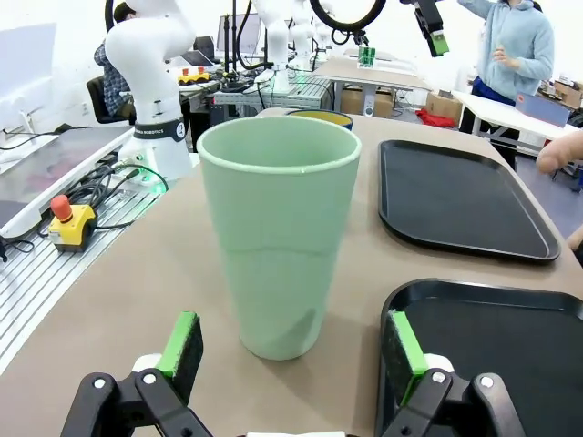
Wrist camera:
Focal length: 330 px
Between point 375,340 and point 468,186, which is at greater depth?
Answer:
Point 468,186, it's more distant.
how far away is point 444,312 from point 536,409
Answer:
That's roughly 12.6 cm.
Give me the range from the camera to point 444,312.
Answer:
It's about 27.1 cm away.
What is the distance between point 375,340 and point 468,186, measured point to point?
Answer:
Approximately 36.5 cm.
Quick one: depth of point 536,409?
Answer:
17.6 cm or so.
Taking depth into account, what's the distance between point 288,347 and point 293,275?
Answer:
Around 7.8 cm.
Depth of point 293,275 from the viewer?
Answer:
Roughly 17.7 cm.
